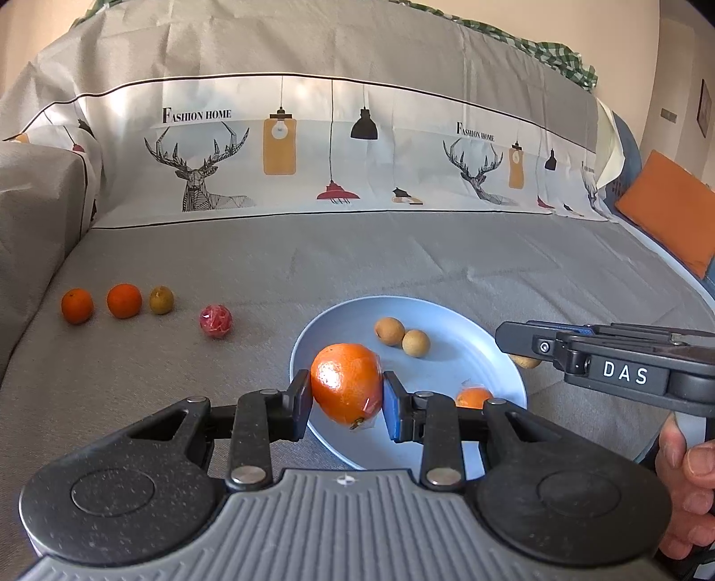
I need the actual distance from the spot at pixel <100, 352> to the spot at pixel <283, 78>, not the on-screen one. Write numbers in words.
Fifty-three centimetres.
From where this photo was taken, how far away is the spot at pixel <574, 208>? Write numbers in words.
Eighty-five centimetres.
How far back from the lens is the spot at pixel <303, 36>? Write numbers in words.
Forty-seven centimetres.
